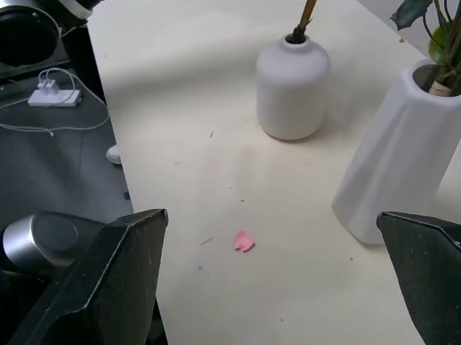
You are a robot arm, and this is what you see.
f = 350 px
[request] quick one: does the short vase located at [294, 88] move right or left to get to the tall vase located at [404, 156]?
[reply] right
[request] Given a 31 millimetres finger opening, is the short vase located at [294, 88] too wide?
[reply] yes
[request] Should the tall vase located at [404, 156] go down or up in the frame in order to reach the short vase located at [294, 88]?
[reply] up
